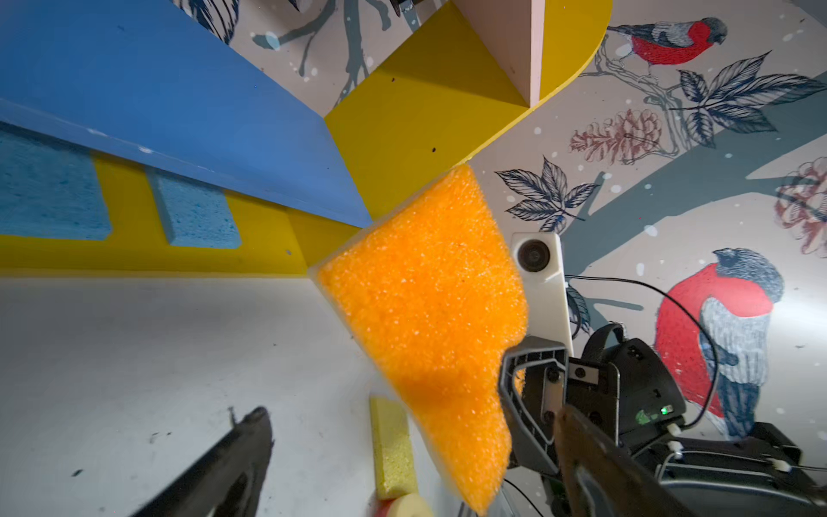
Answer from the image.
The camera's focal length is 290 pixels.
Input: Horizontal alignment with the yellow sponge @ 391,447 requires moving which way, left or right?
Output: left
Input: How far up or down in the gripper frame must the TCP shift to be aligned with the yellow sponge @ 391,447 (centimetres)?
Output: down: 32.5 centimetres
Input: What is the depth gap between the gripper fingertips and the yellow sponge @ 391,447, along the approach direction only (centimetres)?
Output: 19.0 centimetres
